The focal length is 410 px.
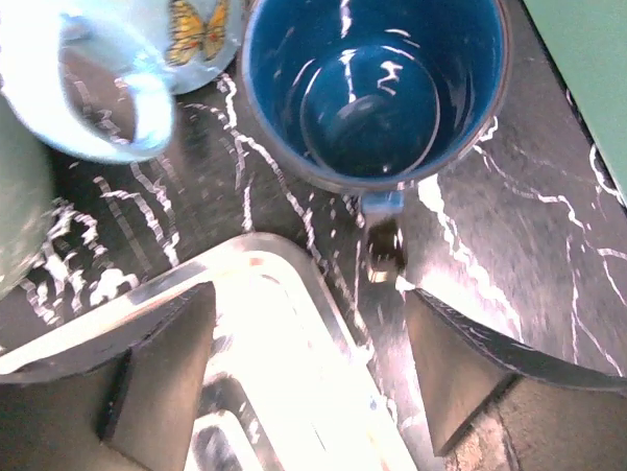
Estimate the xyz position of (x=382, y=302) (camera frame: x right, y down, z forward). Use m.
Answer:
(0.037, 0.036, 0.220)

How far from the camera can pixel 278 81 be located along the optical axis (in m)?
0.169

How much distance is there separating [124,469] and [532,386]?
0.251 ft

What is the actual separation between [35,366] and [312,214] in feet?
0.529

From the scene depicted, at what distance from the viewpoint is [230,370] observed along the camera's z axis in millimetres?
231

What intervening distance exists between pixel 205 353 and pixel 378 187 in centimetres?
7.9

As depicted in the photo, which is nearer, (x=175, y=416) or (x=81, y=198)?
(x=175, y=416)

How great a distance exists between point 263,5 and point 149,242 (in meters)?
0.150

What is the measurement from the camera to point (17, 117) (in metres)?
0.186

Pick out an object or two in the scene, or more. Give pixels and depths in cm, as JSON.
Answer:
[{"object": "butterfly mug", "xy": [139, 52], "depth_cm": 17.0}, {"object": "blue mug", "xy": [372, 84], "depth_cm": 20.3}]

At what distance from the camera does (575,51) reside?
0.664 ft

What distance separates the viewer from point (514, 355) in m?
0.084

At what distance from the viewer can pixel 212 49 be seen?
199 mm

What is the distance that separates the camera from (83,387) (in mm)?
63

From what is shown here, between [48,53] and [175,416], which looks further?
[48,53]

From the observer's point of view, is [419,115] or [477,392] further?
[419,115]

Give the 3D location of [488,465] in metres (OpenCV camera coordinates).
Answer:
(0.036, 0.047, 0.081)

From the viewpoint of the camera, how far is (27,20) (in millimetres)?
128
